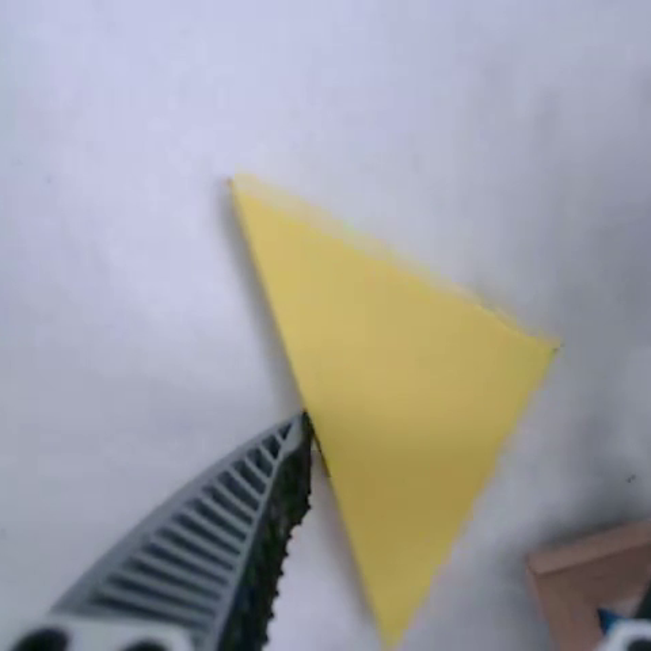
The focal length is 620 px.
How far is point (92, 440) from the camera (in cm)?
13.4
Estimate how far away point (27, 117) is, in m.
0.122
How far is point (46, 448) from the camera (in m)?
0.134
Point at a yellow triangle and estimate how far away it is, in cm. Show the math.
Location: (417, 380)
Opposite edges: (309, 412), (532, 336)
Size in pixels = √((532 - 309)² + (412 - 336)²) = 236 px
Real size ≈ 4.8 cm
Depth = focal length × real size / size in pixels = 620 × 4.8 / 236 = 12.6 cm
